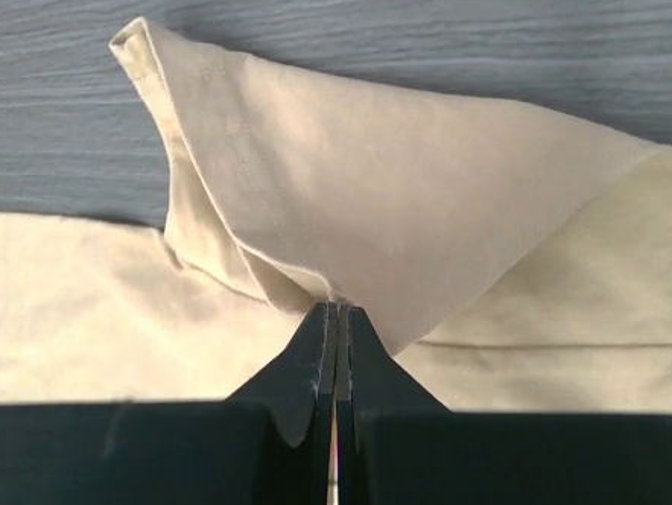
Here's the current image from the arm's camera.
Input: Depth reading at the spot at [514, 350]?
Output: It's about 19.0 cm away.
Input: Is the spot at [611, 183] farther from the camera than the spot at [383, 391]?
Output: Yes.
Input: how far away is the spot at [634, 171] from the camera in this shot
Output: Around 16.5 cm.
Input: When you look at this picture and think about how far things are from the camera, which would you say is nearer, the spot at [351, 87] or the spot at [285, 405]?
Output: The spot at [285, 405].
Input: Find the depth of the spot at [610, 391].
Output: Close to 17.6 cm.
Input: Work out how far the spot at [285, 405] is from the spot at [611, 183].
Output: Somewhere around 12.2 cm.
